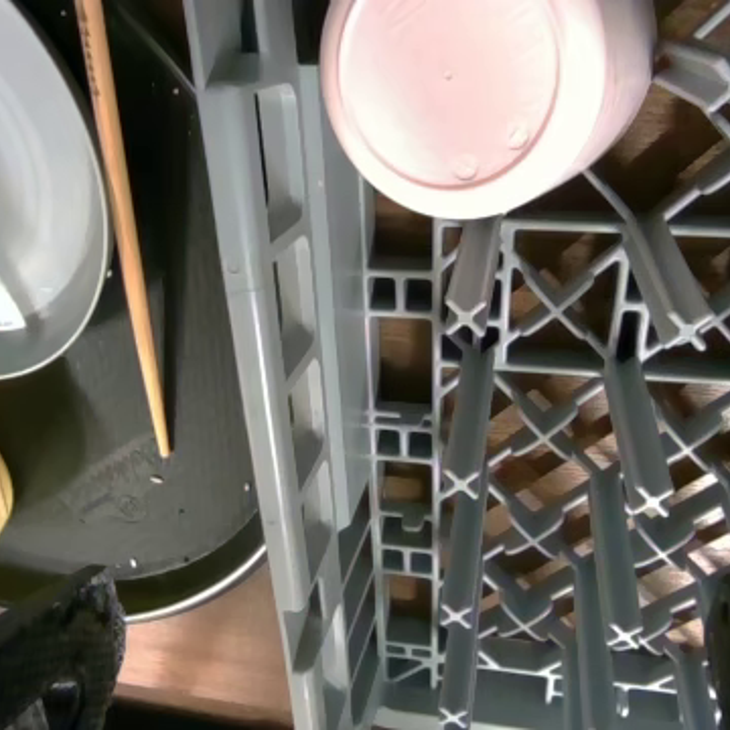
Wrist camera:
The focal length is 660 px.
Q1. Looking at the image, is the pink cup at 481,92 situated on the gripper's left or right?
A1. right

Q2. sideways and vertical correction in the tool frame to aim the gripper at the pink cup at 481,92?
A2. right by 1.5cm; up by 6.6cm

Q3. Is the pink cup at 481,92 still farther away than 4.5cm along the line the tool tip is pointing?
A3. yes

